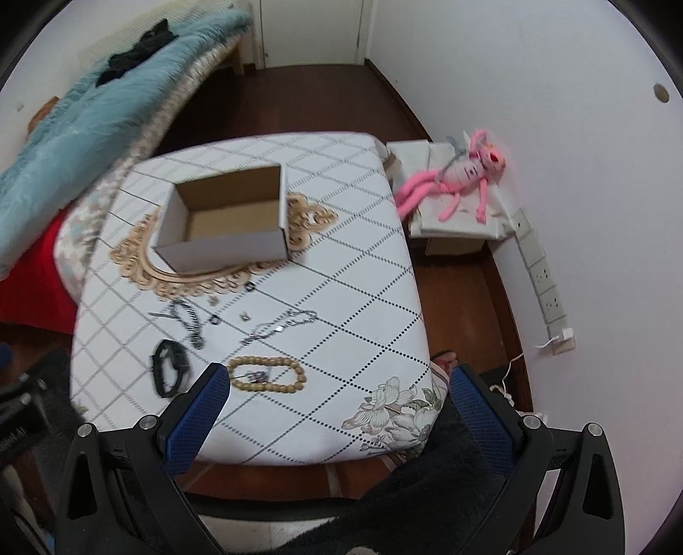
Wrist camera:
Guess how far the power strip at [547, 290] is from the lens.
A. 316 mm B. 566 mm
B
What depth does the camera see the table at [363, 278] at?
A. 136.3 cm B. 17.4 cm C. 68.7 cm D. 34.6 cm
D
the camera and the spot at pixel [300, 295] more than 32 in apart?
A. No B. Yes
A
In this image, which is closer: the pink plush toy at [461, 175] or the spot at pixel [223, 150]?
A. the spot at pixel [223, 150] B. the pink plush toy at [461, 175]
A
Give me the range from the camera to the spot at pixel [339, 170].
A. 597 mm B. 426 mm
B
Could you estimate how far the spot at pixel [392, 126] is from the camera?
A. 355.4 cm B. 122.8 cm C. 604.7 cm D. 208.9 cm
B
